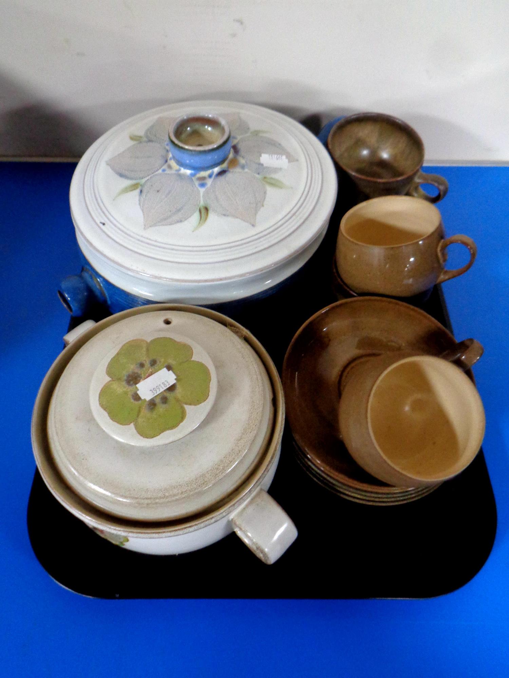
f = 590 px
To pick up the stacked saucer at (323, 381), how wide is it across? Answer: 13.6 centimeters.
So how far away from us is the black tray in this picture? Answer: 39.2 centimeters.
